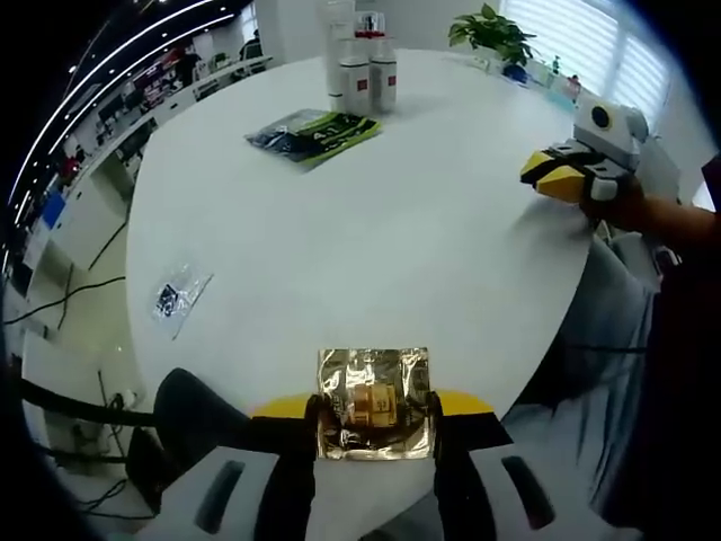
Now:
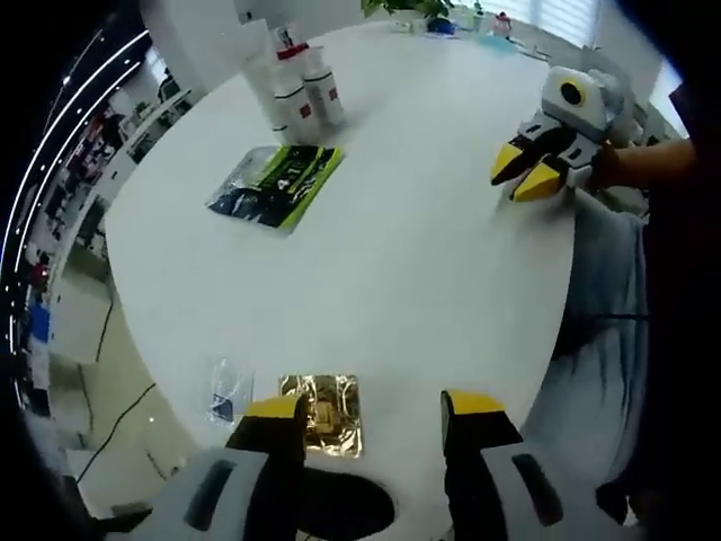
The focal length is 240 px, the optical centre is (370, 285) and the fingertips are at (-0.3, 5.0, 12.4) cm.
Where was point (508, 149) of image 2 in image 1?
[540, 155]
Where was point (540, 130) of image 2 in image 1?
[570, 150]
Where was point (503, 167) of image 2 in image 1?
[532, 167]
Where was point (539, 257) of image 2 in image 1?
[547, 272]
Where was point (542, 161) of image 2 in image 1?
[569, 165]
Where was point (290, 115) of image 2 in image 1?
[347, 83]
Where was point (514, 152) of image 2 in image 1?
[545, 158]
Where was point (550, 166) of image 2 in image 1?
[576, 169]
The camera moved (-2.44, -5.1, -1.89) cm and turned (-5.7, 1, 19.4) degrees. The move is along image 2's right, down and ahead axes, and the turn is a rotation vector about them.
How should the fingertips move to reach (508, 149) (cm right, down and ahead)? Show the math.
Match in image 1: (540, 155)
Lens distortion: too large to triangulate
Estimated depth ≈ 15.9 cm
Right of the camera ≈ 12.2 cm
Down from the camera ≈ -12.0 cm
Offset = (right, down, depth) - fingertips = (12.2, -12.0, 15.9) - (-0.3, 5.0, 12.4) = (12.5, -17.0, 3.5) cm
If I closed now, would that point be between the fingertips? no
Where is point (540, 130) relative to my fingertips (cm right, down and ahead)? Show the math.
Match in image 1: (570, 150)
Lens distortion: too large to triangulate
Estimated depth ≈ 14.4 cm
Right of the camera ≈ 15.9 cm
Down from the camera ≈ -14.5 cm
Offset = (right, down, depth) - fingertips = (15.9, -14.5, 14.4) - (-0.3, 5.0, 12.4) = (16.2, -19.5, 2.0) cm
If I closed now, would that point be between the fingertips? no
